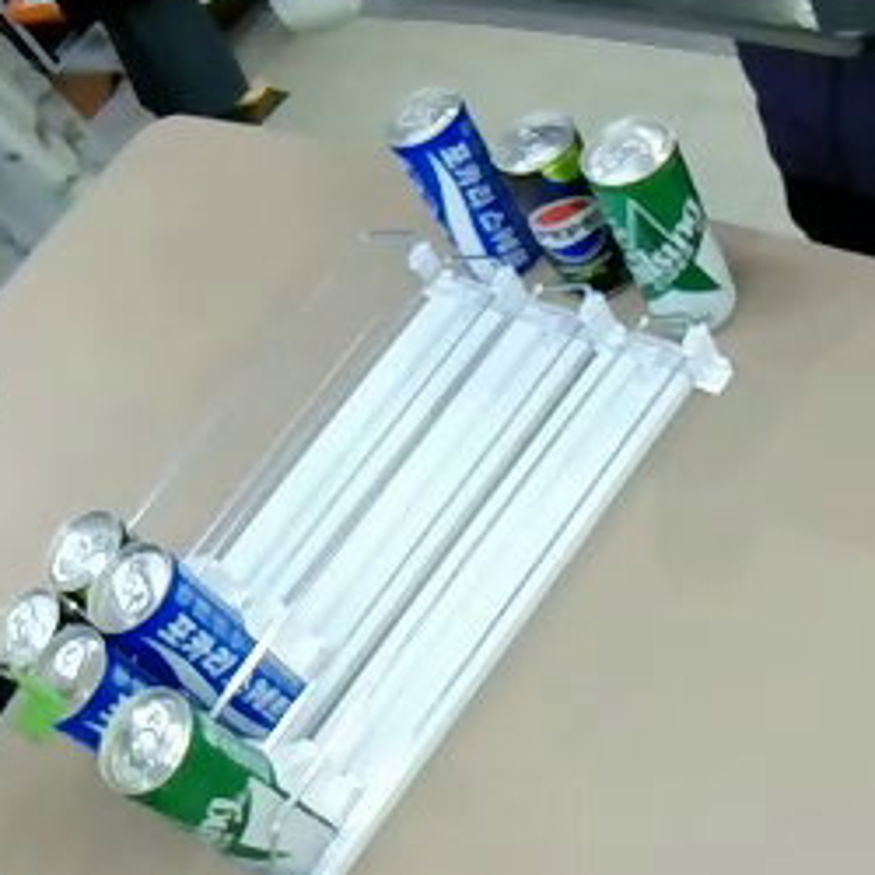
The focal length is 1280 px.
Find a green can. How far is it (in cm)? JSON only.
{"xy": [638, 176], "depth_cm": 63.4}
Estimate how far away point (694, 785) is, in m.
0.601
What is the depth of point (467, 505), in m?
0.731
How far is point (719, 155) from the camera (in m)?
2.135
